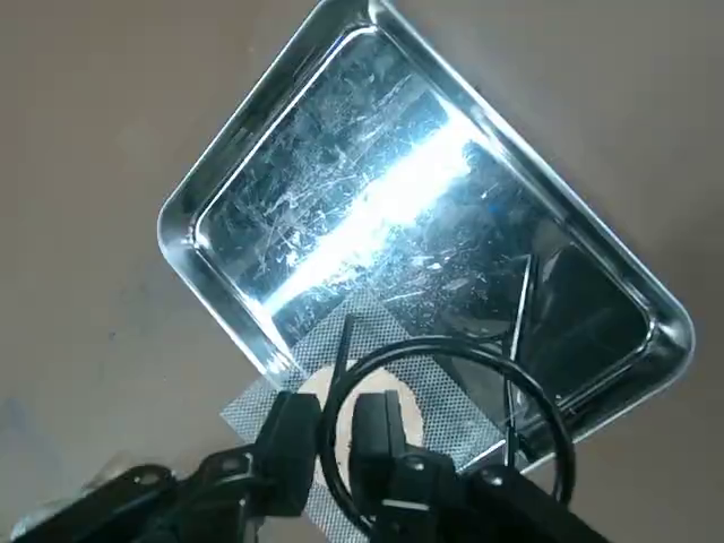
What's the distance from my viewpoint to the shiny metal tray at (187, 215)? Approx. 11.5 inches.
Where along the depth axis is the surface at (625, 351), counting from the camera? Approx. 9.1 inches.
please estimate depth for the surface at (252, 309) Approx. 11.7 inches.
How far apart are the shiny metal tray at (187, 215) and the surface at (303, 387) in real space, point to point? Approx. 5.4 inches.
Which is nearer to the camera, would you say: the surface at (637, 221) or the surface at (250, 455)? The surface at (250, 455).
